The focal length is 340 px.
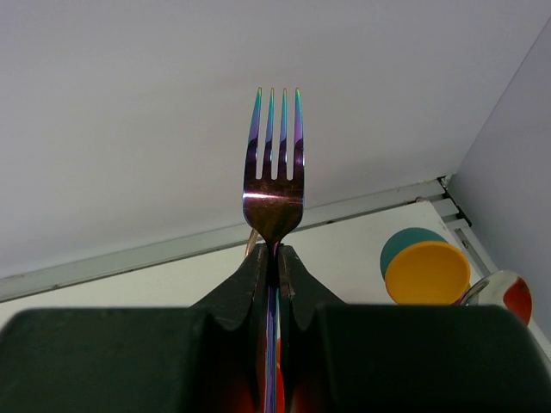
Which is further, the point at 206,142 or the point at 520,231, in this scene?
the point at 520,231

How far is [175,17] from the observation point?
0.195 metres

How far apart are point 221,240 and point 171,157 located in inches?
4.46

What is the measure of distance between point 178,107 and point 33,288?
9.43 inches

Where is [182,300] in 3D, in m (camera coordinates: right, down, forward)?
(-0.083, 0.088, 0.311)

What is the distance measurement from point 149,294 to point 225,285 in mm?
249

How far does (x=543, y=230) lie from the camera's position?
0.305 metres

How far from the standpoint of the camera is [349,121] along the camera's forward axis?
297 millimetres

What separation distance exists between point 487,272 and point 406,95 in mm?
203

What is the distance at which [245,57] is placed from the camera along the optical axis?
226 mm

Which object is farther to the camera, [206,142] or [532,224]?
[532,224]

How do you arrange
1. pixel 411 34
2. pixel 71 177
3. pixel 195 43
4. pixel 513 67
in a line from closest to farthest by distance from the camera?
pixel 195 43 < pixel 411 34 < pixel 71 177 < pixel 513 67

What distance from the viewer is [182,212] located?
33.3cm

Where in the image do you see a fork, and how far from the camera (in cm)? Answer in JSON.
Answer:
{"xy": [274, 206], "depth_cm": 12.9}

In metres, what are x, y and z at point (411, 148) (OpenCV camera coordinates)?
(0.143, -0.058, 0.348)

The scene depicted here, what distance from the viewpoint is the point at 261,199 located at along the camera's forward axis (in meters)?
0.129

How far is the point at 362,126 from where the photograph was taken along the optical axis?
30.5 centimetres

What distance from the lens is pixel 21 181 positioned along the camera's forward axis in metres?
0.256
